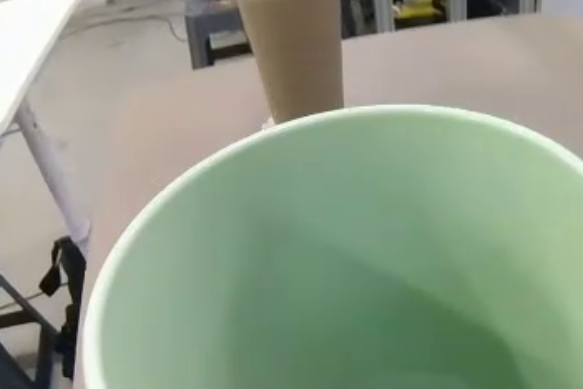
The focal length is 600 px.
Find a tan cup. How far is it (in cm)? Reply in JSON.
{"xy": [293, 35], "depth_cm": 45.6}
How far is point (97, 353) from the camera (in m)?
0.086
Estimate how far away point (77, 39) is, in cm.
293.5
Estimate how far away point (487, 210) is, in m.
0.120
